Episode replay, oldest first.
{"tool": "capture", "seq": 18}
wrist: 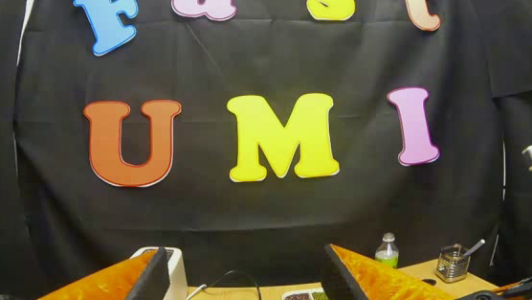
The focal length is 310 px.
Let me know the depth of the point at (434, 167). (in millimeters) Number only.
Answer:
934
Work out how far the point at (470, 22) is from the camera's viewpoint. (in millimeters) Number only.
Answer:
954
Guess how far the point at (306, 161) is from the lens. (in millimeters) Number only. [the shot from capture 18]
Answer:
950
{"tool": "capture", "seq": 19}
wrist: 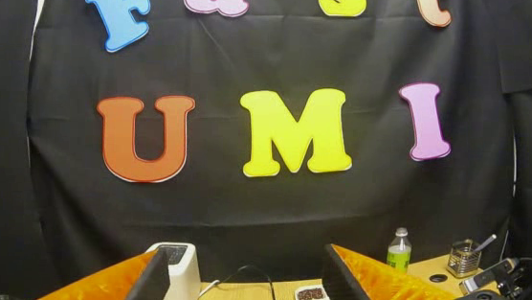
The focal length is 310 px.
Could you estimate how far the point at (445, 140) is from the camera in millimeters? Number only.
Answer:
927
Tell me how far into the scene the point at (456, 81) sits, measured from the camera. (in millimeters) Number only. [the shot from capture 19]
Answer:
928
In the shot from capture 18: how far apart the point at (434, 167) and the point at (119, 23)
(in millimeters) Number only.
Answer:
1236
